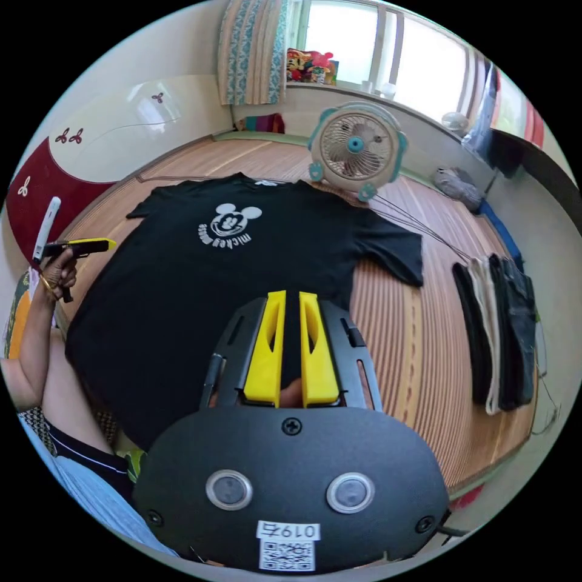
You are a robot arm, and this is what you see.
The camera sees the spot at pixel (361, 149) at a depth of 0.446 metres.
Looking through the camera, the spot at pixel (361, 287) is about 0.357 metres away.
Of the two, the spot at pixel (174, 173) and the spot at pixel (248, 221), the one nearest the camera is the spot at pixel (248, 221).
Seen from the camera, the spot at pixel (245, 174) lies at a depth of 0.648 metres.
